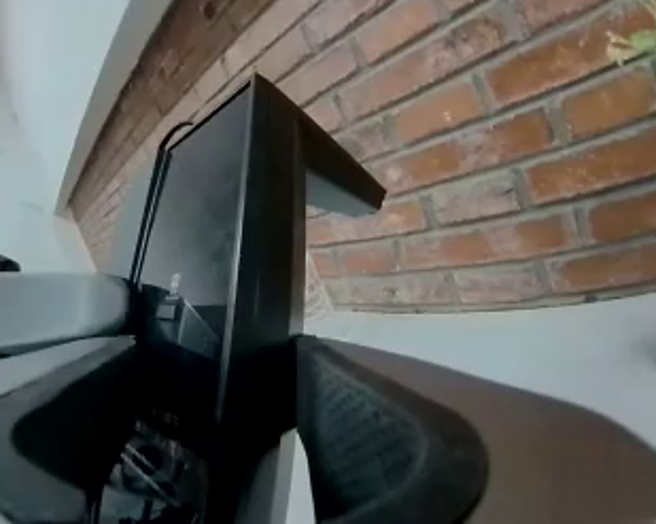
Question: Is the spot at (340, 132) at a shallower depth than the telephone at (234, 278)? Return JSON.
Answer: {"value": false}

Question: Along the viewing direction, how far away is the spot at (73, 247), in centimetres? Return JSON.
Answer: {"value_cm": 203.8}

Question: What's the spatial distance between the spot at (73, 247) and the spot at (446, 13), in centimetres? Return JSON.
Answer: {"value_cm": 276.4}

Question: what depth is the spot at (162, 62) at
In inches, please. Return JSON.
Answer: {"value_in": 23.5}

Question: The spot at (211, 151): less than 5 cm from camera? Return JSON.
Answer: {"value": false}

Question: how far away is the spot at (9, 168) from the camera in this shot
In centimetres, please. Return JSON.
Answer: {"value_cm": 164.5}

